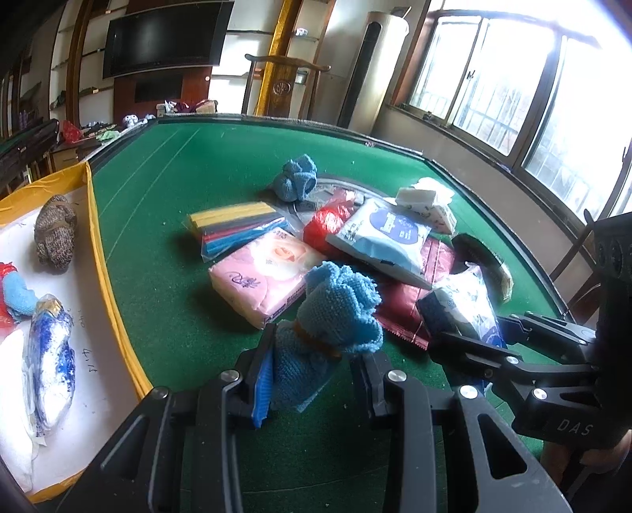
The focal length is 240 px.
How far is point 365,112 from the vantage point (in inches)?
64.83

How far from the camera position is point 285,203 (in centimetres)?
27.4

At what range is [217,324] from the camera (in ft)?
0.511

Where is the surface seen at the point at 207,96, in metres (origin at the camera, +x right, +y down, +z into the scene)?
(-0.898, -1.461, 1.547)

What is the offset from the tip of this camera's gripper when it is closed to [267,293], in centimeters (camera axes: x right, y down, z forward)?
(-2.8, -1.8, 2.2)

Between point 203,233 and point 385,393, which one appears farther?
point 203,233

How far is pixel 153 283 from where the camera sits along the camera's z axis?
0.162 meters

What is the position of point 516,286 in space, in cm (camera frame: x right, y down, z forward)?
(33.6, 3.1, 29.9)

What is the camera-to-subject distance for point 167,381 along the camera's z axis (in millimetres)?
117

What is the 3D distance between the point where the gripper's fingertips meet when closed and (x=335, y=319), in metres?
0.043

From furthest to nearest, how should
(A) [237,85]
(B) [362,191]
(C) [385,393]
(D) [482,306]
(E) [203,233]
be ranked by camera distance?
(A) [237,85] → (B) [362,191] → (E) [203,233] → (D) [482,306] → (C) [385,393]

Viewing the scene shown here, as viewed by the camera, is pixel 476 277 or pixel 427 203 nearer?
pixel 476 277

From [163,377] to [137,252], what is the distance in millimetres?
118

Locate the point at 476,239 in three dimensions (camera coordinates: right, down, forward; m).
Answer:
(0.208, -0.036, 0.258)

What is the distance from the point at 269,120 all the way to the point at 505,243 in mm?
624

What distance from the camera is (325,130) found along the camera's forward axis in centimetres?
56.8

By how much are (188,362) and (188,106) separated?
86.69 inches

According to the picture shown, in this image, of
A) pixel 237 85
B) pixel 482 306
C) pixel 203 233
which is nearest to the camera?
pixel 482 306

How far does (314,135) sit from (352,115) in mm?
1459

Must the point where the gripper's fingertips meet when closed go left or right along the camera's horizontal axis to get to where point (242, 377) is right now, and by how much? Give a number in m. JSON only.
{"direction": "left", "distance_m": 0.025}

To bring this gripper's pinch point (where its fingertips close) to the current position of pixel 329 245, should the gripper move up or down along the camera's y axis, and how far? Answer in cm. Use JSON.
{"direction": "up", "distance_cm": 5.2}

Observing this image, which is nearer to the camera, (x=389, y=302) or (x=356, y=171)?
(x=389, y=302)

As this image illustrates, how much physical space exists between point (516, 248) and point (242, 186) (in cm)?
54.8

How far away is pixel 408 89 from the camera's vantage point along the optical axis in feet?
4.961

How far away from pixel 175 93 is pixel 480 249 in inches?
91.37

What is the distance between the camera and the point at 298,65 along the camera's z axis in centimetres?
90.4

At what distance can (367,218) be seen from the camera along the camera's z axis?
0.191m
